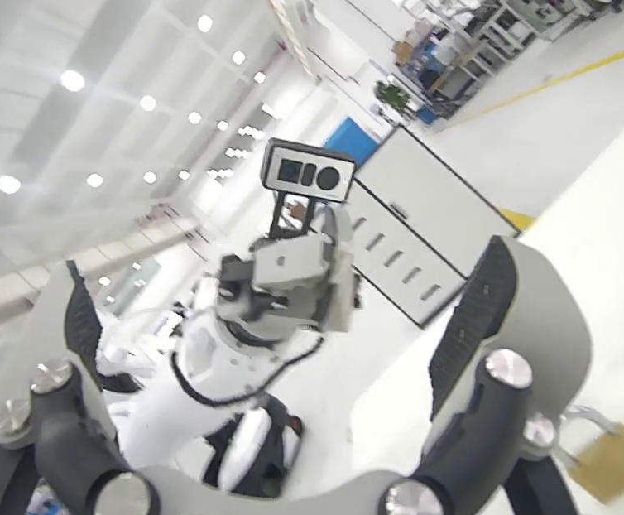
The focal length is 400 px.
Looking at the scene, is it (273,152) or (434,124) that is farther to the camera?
(434,124)

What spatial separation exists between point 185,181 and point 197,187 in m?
0.212

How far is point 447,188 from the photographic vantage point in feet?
7.434

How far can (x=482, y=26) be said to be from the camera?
5.422m

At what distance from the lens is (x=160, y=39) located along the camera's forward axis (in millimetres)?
3826

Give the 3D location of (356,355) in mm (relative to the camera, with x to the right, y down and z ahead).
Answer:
(316, 666, 2779)

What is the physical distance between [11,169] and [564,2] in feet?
20.410

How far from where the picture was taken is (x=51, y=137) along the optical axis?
351.7 centimetres

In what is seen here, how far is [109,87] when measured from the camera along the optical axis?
3.679m

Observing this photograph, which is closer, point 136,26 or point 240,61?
point 136,26

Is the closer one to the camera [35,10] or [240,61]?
[35,10]

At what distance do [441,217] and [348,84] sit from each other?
4058 millimetres

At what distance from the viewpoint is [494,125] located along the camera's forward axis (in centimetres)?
447.1

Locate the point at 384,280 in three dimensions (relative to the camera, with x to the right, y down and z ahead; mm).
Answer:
(431, 130, 2378)

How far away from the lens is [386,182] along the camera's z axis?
228.1cm

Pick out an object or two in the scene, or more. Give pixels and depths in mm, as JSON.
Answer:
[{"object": "padlock", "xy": [613, 459], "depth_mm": 247}]

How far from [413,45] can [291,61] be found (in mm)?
1703

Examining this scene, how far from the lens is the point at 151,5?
3.418 meters
